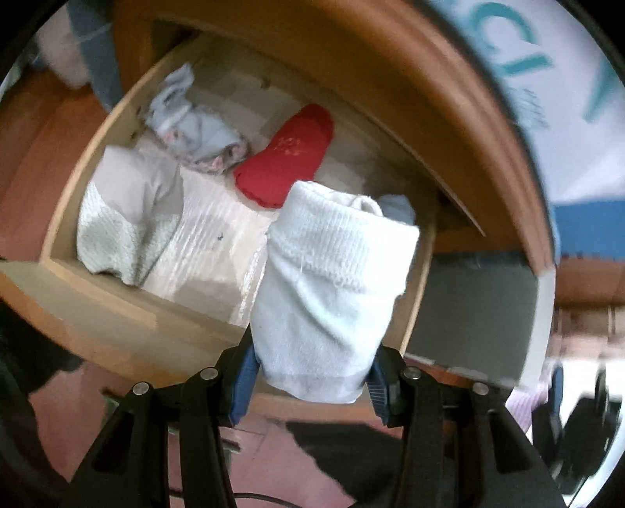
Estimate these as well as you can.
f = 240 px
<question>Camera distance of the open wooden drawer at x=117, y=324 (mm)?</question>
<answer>124</answer>
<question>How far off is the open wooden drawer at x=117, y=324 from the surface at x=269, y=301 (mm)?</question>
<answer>126</answer>
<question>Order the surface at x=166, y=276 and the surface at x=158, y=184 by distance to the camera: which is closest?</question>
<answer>surface at x=158, y=184</answer>
